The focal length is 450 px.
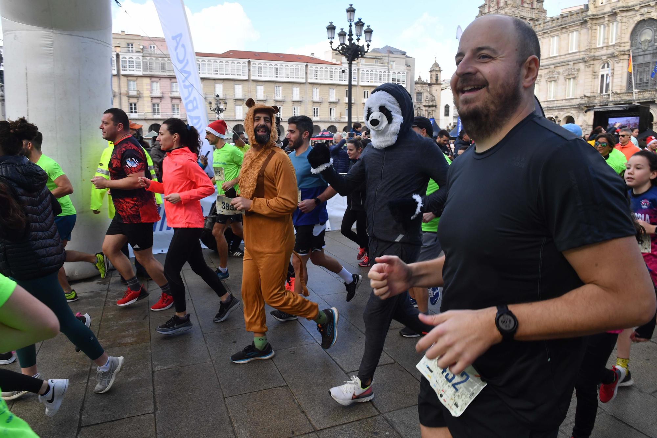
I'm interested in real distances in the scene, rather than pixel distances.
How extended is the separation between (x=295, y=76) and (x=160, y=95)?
887 inches

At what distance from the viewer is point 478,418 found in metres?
1.49

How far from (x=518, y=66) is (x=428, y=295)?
3418mm

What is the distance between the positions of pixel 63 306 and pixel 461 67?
315 cm

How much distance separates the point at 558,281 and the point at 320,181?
13.2 feet

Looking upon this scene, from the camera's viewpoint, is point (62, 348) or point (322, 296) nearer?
point (62, 348)

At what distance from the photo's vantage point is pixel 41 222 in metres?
3.29

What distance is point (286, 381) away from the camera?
355 cm

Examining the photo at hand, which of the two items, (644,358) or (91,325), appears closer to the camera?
(644,358)

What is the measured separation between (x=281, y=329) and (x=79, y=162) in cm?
383

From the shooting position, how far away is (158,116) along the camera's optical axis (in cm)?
6875

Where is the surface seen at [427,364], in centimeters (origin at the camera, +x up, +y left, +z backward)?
(-54, -37, -168)

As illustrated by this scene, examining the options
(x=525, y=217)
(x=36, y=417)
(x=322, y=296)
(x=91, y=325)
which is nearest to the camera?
(x=525, y=217)

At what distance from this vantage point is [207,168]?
25.1 ft

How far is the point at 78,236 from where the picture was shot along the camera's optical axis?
625cm

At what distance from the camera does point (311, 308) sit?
3848mm

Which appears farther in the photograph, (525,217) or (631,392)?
(631,392)

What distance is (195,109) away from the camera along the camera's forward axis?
7.25 m

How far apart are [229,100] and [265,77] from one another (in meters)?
7.38

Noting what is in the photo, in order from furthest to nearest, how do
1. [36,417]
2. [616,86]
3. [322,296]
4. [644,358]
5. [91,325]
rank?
[616,86] > [322,296] > [91,325] > [644,358] > [36,417]

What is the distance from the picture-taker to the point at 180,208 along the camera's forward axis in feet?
14.8

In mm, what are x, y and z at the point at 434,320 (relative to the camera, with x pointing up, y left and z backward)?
(-293, -307, -1312)

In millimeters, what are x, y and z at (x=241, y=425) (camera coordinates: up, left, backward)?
(-1355, 570, -2975)
